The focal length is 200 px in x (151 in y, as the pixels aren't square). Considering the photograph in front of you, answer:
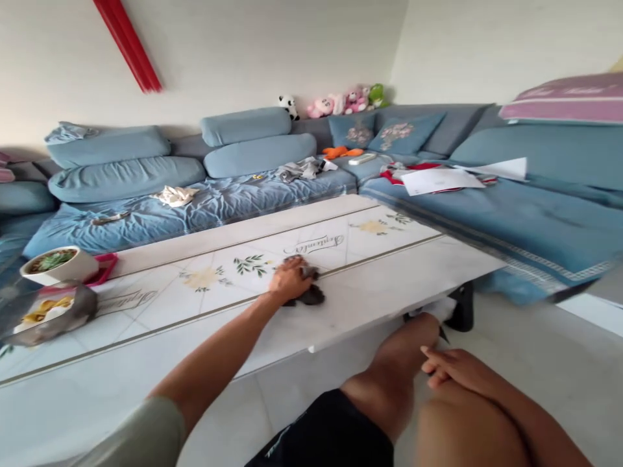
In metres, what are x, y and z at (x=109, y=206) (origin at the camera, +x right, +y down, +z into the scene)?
(-1.263, -0.227, 1.058)

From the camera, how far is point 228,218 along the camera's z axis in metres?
1.035

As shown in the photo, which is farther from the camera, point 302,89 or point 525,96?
point 302,89

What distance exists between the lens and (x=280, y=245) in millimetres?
663

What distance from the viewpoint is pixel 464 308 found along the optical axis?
853 mm

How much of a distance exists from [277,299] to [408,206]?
96.6cm

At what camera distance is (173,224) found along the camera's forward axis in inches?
36.55

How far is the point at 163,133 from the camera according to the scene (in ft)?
3.939

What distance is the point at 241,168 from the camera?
4.684ft

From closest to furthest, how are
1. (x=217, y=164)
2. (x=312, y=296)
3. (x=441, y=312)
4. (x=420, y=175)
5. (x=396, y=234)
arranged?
1. (x=312, y=296)
2. (x=396, y=234)
3. (x=441, y=312)
4. (x=420, y=175)
5. (x=217, y=164)

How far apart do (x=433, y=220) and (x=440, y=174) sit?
329 millimetres

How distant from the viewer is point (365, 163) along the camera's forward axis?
4.690ft

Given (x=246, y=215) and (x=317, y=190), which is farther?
(x=317, y=190)

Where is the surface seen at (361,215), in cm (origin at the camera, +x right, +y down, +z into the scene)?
(18.1, -9.2, 82.2)

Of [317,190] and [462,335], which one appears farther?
[317,190]

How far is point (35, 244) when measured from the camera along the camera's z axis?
0.757 meters

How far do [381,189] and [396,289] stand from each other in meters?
0.901

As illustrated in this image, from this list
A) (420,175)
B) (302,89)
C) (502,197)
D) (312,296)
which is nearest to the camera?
(312,296)

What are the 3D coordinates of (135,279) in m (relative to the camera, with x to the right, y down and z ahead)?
(-0.532, 0.184, 0.527)

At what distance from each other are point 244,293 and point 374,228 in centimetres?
51.2

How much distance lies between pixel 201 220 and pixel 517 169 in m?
1.578

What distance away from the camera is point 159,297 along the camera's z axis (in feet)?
1.583

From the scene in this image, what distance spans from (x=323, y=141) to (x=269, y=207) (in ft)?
3.385
